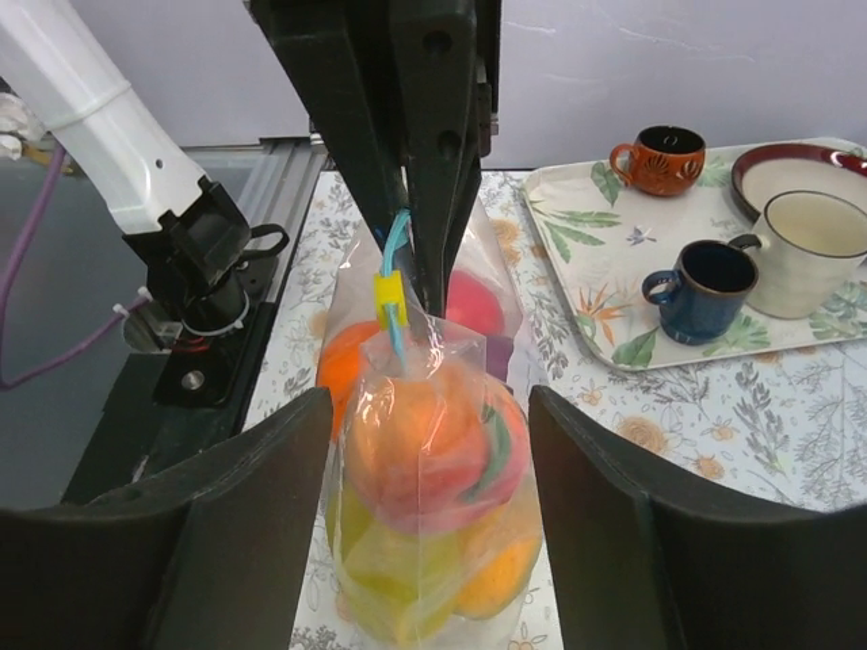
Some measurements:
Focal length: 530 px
**how wide the small orange-brown cup at x=664, y=159 is? (Unit: cm)**
9.9 cm.

**Let me check the distance from the white cup at x=820, y=249 to the small orange-brown cup at x=664, y=159. (Unit: cm)**
18.5 cm.

**Depth check: which is nearer the camera, the white cup at x=820, y=249 or the dark-rimmed plate at x=799, y=168?**
The white cup.

